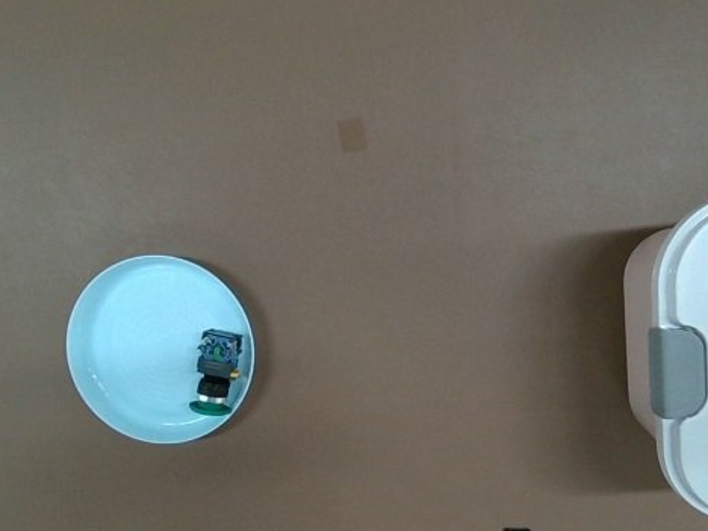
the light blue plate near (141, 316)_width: 18.1 centimeters
